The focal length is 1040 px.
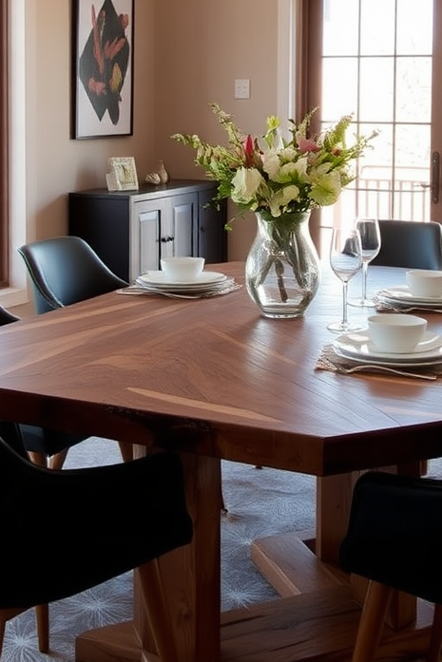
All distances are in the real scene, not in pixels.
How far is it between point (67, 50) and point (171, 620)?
3.62 metres

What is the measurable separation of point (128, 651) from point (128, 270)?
9.45ft

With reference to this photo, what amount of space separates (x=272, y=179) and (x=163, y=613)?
41.1 inches

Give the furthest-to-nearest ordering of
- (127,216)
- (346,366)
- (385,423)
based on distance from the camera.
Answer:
(127,216), (346,366), (385,423)

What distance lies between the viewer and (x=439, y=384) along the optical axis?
2206mm

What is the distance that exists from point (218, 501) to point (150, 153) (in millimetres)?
4049

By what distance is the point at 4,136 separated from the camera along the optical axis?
16.9 feet

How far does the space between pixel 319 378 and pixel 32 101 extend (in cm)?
331

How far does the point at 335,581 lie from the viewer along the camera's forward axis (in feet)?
9.34

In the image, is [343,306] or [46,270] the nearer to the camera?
[343,306]

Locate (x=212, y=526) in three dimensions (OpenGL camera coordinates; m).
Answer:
(-0.02, -0.42, -2.35)

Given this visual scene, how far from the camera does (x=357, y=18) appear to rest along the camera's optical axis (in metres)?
5.60

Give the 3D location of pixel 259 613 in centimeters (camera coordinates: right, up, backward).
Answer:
(9, -67, -263)

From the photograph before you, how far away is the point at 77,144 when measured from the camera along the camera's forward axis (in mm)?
5478

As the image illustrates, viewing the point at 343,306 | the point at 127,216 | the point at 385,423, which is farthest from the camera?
the point at 127,216

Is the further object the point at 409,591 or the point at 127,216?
the point at 127,216

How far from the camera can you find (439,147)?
549cm

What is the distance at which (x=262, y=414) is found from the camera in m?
2.00

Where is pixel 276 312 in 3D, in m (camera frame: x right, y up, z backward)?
(0.15, 0.05, -2.81)

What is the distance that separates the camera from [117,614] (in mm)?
2847

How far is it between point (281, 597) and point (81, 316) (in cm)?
90

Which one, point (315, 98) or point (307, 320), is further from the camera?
point (315, 98)

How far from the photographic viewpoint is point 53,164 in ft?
17.4
